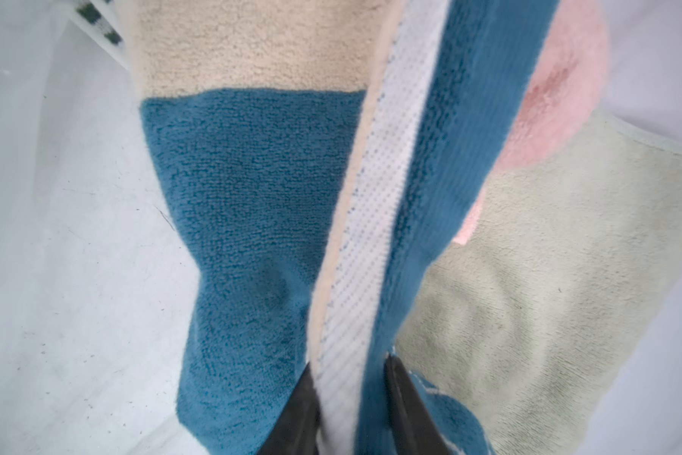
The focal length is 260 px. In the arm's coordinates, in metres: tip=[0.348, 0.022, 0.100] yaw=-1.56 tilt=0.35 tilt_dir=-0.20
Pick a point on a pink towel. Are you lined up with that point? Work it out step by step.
Pink towel: at (569, 76)
Where the gripper would land: (358, 373)
Gap right in the image: about 0.086 m
Gap up in the image: about 0.107 m
Image right, in the arm's axes = (cos(yaw), sin(yaw)) = (cos(-1.56), sin(-1.56)) = (0.011, -1.000)
Image up, in the arm's axes = (-sin(yaw), cos(yaw)) = (1.000, 0.011)
Move = gap right * image right + gap up * image up = 0.086 * (0.011, -1.000) + 0.107 * (1.000, 0.011) = (0.108, -0.085) m
New position = tip + move = (0.348, 0.022) + (0.108, -0.085) = (0.456, -0.063) m
Distance to move = sqrt(0.108^2 + (-0.085)^2) = 0.137 m
Lined up (within 0.02 m)? 0.137 >= 0.02, so no
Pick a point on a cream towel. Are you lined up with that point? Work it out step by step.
Cream towel: at (536, 305)
Where the gripper would land: (358, 373)
Gap right in the image: about 0.128 m
Gap up in the image: about -0.006 m (measured in the arm's xy plane; from this camera angle, the point appears above the landing spot)
Image right, in the arm's axes = (cos(yaw), sin(yaw)) = (cos(-1.56), sin(-1.56)) = (0.011, -1.000)
Image up, in the arm's axes = (-sin(yaw), cos(yaw)) = (1.000, 0.011)
Move = gap right * image right + gap up * image up = 0.128 * (0.011, -1.000) + (-0.006) * (1.000, 0.011) = (-0.005, -0.128) m
New position = tip + move = (0.348, 0.022) + (-0.005, -0.128) = (0.343, -0.106) m
Distance to move = sqrt((-0.005)^2 + (-0.128)^2) = 0.128 m
Lined up (within 0.02 m)? 0.128 >= 0.02, so no
